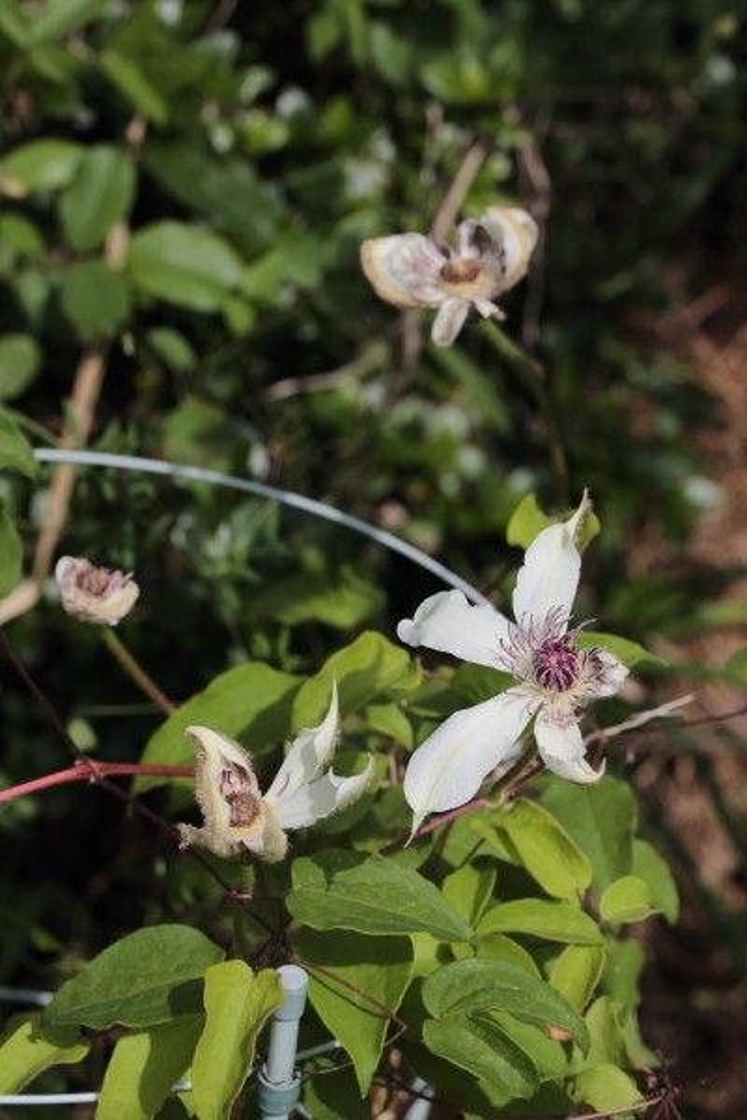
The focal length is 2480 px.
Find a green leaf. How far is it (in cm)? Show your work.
Location: (370, 898)
Opposite edges: (294, 880), (473, 932)
Size in the image = √((473 - 294)² + (932 - 880)²) = 186 px
Actual size ≈ 5.8 cm
Distance = focal length × actual size / size in the image = 2480 × 5.8 / 186 = 77.3 cm
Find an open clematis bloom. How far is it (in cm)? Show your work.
Location: (529, 667)
Opposite edges: (413, 827), (589, 503)
Size in the image = √((589 - 413)² + (827 - 503)²) = 369 px
Actual size ≈ 11.6 cm
Distance = focal length × actual size / size in the image = 2480 × 11.6 / 369 = 78.0 cm
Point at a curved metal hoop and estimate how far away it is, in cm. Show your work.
Location: (266, 493)
Opposite edges: (38, 448), (482, 594)
Size in the image = √((482 - 38)² + (594 - 448)²) = 467 px
Actual size ≈ 18.1 cm
Distance = focal length × actual size / size in the image = 2480 × 18.1 / 467 = 96.1 cm
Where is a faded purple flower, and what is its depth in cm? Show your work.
Location: (452, 267)
Opposite edges: (374, 288), (535, 245)
Size in the image = √((535 - 374)² + (288 - 245)²) = 167 px
Actual size ≈ 6.1 cm
Distance = focal length × actual size / size in the image = 2480 × 6.1 / 167 = 90.6 cm
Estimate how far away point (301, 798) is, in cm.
76.6
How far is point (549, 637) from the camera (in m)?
0.793
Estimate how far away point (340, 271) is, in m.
1.342
